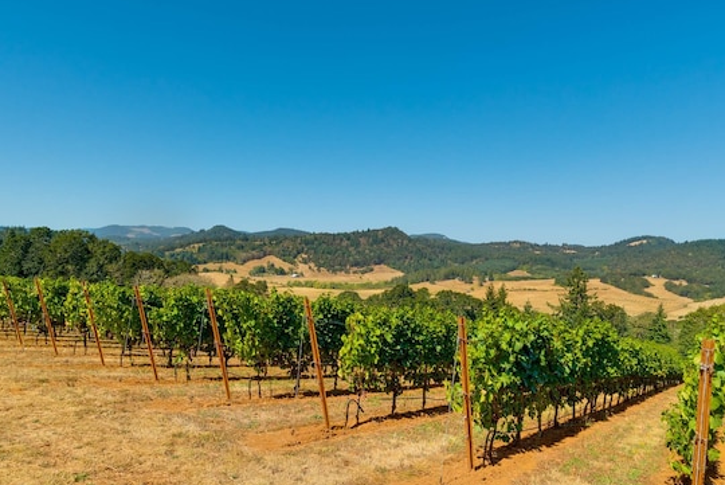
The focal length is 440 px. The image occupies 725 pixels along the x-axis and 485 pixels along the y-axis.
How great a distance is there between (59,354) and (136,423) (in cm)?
1622

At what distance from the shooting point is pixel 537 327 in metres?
12.8

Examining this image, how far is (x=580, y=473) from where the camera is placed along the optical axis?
11.2m

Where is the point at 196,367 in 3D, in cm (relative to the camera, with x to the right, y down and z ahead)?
(-952, 721, 2447)

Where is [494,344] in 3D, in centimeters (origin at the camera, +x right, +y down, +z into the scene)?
(342, 268, 1145)

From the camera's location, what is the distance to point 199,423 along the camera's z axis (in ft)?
43.5

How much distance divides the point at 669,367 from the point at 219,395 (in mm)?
43388

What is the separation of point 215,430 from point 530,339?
9.47 metres

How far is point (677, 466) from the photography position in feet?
31.1

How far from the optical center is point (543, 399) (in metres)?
13.2

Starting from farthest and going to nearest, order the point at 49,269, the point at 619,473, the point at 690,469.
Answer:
1. the point at 49,269
2. the point at 619,473
3. the point at 690,469

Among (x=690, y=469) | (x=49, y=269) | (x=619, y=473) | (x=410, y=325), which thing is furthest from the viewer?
(x=49, y=269)

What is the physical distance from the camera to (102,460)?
9.87 metres

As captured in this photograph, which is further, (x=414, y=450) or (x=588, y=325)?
(x=588, y=325)

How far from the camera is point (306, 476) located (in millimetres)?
9786

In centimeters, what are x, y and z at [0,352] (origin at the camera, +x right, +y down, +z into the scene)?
(-2011, 617, 2328)

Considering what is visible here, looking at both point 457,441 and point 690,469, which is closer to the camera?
point 690,469

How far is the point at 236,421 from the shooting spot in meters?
14.0

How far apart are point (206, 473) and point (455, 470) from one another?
19.5 ft

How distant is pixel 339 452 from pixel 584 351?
34.6 feet

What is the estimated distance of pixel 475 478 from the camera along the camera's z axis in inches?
401

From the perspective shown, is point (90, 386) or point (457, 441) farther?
point (90, 386)

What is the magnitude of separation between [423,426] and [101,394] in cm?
1199
